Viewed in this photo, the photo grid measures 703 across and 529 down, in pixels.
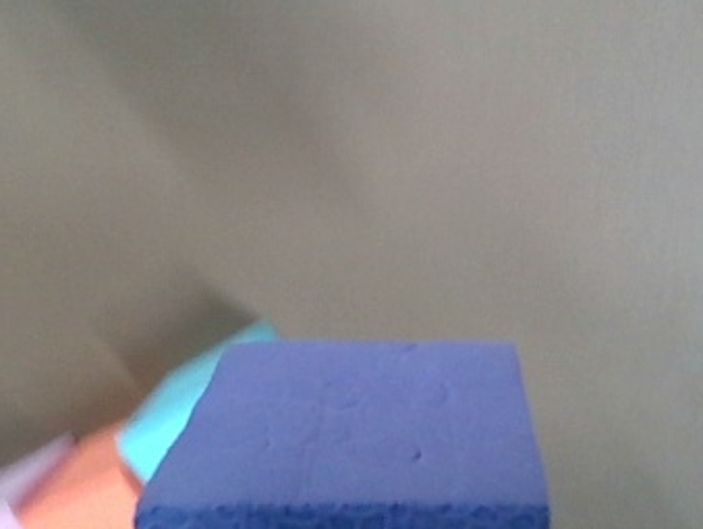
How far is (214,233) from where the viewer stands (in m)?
0.368

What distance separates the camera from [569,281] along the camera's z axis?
0.345 meters

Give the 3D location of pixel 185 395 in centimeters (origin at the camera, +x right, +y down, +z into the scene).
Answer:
(-7.2, 5.7, 35.9)

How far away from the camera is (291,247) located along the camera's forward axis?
1.194 ft

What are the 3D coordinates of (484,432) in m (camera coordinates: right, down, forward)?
(0.022, 0.027, 0.130)

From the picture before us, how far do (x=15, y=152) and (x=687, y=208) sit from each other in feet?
0.971

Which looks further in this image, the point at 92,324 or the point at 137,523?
the point at 92,324

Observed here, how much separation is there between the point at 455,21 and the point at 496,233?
3.55 inches

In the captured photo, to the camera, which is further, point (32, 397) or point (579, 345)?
point (32, 397)

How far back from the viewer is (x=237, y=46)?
1.112ft

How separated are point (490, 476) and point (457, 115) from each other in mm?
234

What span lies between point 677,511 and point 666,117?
0.619 ft

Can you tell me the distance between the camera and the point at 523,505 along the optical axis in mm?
111

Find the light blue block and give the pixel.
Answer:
[173,413]

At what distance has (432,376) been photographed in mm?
152

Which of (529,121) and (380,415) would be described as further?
(529,121)

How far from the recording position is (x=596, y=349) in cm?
35.3

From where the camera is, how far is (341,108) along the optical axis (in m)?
0.339
